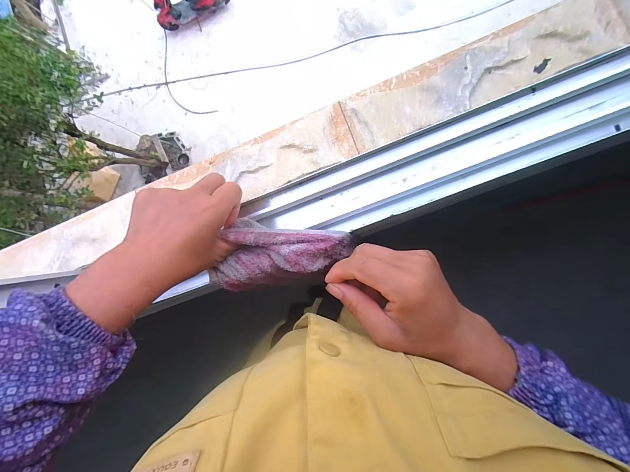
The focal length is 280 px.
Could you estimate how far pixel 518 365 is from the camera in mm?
220

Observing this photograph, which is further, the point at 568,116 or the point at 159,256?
the point at 568,116

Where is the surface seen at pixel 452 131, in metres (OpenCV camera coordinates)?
(0.140, -0.106, 0.284)

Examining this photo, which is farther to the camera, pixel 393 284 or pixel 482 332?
pixel 482 332

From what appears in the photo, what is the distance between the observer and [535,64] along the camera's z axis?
27.1cm

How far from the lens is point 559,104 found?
0.26 meters

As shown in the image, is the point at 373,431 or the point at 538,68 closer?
the point at 373,431

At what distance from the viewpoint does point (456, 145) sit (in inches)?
11.20

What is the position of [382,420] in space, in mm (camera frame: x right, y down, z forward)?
(37, 101, 154)

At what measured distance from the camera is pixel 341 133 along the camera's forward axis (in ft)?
1.02

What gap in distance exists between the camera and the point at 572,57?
26.3cm

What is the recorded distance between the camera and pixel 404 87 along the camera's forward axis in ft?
0.98

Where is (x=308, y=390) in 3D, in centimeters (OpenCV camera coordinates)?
(-0.4, 9.3, 16.8)

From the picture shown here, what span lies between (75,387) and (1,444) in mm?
37

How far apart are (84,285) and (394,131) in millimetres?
306

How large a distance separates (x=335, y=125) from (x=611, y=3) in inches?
10.86

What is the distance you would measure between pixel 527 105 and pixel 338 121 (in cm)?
18.3

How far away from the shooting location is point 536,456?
0.479 ft

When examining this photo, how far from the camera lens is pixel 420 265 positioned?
0.673 feet

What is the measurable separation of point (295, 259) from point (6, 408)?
20.2cm

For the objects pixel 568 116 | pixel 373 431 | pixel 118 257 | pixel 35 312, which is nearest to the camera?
pixel 373 431

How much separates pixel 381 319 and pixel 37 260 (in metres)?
0.44

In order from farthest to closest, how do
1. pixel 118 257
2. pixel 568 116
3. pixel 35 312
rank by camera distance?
pixel 568 116, pixel 118 257, pixel 35 312
